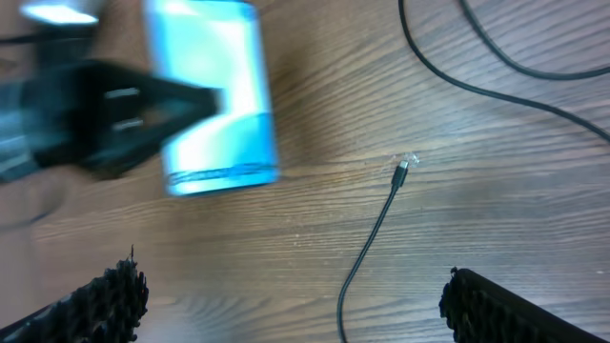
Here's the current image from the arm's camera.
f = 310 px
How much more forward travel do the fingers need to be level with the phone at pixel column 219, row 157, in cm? Approximately 13.6 cm.
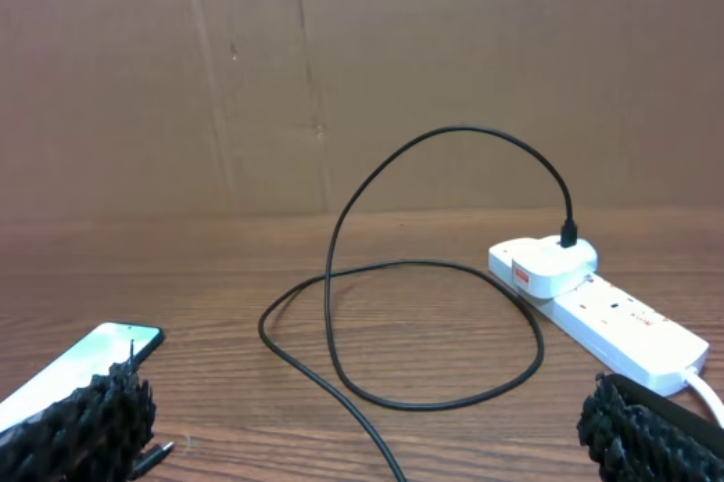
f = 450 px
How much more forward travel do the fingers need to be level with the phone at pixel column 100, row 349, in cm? Approximately 24.7 cm.
